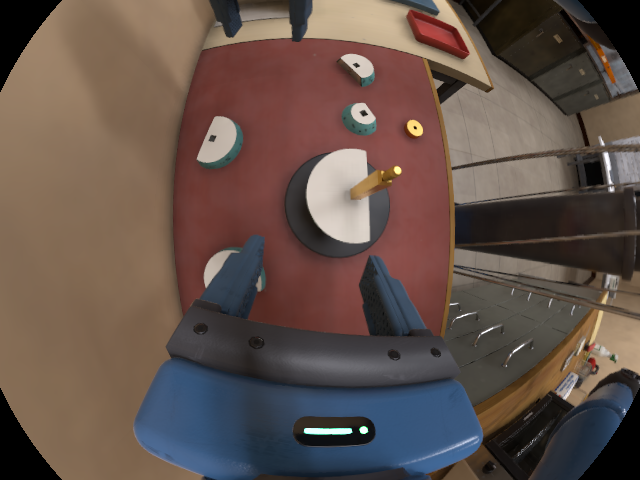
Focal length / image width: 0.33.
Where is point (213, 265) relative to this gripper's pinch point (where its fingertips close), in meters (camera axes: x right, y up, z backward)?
(-0.134, -0.017, -0.098)

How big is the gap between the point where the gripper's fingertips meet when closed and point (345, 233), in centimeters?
4.6

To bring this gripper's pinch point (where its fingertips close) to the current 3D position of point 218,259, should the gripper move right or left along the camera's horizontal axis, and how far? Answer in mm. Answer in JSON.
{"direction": "left", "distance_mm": 127}

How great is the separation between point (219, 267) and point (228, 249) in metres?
0.027

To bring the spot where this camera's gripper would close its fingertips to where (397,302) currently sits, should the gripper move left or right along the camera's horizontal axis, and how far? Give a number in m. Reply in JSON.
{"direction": "right", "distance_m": 0.044}

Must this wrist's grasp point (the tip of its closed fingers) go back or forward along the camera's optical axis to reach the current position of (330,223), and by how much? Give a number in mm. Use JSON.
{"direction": "forward", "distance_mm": 29}

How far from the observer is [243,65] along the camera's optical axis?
0.824 feet

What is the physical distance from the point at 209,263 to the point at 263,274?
0.074 m

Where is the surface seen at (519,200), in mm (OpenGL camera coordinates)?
(525, 104, -377)

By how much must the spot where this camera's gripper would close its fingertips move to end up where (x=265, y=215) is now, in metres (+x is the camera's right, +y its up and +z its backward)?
(-0.068, 0.049, -0.119)

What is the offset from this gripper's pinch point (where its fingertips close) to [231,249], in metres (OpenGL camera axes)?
(-0.109, 0.004, -0.103)

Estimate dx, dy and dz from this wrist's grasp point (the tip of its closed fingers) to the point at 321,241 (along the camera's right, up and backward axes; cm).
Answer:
(0.6, 1.5, -10.5)

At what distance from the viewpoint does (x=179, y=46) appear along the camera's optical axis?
0.176m

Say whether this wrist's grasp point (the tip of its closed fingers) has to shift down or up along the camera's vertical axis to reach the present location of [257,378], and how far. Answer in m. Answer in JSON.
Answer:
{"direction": "down", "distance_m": 0.020}

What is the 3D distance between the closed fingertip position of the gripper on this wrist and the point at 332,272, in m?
0.136

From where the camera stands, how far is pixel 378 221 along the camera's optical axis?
26.2 cm

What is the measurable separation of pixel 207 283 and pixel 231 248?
59 millimetres

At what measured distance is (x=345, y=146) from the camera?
276mm

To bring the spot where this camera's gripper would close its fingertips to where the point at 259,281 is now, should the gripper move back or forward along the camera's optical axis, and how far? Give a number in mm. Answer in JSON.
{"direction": "forward", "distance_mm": 105}

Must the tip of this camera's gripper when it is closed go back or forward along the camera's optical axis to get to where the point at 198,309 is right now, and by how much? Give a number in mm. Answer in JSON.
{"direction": "back", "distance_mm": 93}
